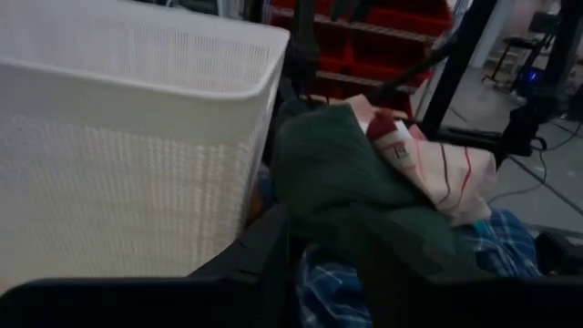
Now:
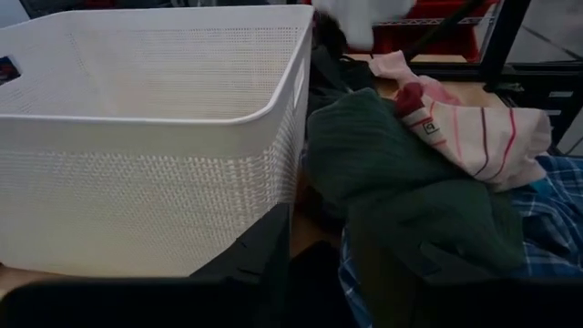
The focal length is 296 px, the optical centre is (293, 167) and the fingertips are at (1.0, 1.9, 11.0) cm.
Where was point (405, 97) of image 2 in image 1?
[378, 121]
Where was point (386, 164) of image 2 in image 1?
[361, 181]
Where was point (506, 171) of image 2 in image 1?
[462, 205]
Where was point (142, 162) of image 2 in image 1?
[88, 136]
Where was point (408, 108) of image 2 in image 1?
[381, 131]
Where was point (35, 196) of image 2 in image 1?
out of view
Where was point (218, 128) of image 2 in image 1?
[200, 102]
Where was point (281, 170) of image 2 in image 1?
[246, 178]
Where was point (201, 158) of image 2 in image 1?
[165, 138]
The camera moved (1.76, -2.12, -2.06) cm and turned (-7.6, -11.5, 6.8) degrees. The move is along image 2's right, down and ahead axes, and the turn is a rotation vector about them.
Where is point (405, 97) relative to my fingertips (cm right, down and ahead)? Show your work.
In image 1: (378, 121)
Lens distortion: small
With the camera's turn undone = (378, 121) rotated by (7.6, 11.5, -6.8) degrees = (442, 59)
Shift in y = 59 − 97 = -38 px
Pixels from centre = 59 − 167 = -108 px
Depth = (focal length × move down − pixels from centre × move ahead) / shift = (296 × (-2.12) − (-108) × (-2.06)) / (-38) = (-627.52 − 222.48) / (-38) = -850 / (-38) = 22.4 cm
Right of the camera = (x − centre x) × depth / focal length = (405 − 293) × 22.4 / 296 = 8.5 cm
Down from the camera = (y − centre y) × depth / focal length = (97 − 167) × 22.4 / 296 = -5.3 cm
Offset = (right, down, depth) − fingertips = (8.5, -5.3, 22.4) − (1.0, 1.9, 11.0) = (7.5, -7.2, 11.4) cm
Would closing now pinch that exact spot? no
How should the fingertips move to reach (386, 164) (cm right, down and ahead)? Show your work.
In image 1: (361, 181)
Lens distortion: small
With the camera's turn undone = (361, 181) rotated by (7.6, 11.5, -6.8) degrees = (427, 129)
Shift in x = 427 − 386 = 41 px
Pixels from centre = 427 − 293 = 134 px
Depth = (focal length × move right − pixels from centre × move ahead) / shift = (296 × 1.76 − 134 × (-2.06)) / 41 = (520.96 − (-276.04)) / 41 = 797 / 41 = 19.4 cm
Right of the camera = (x − centre x) × depth / focal length = (386 − 293) × 19.4 / 296 = 6.1 cm
Down from the camera = (y − centre y) × depth / focal length = (164 − 167) × 19.4 / 296 = -0.2 cm
Offset = (right, down, depth) − fingertips = (6.1, -0.2, 19.4) − (1.0, 1.9, 11.0) = (5.1, -2.1, 8.4) cm
Would closing now pinch that exact spot? no
